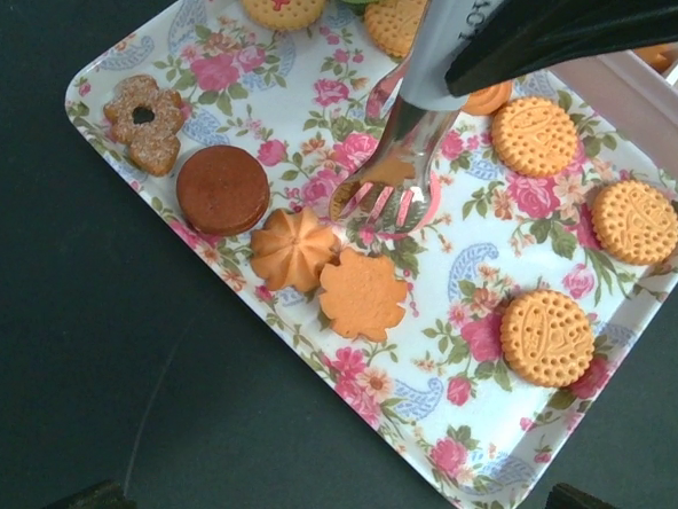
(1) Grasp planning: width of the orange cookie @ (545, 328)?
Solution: Maybe 4.7 centimetres.
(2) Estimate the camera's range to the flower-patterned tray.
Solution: 27.4 centimetres or so.
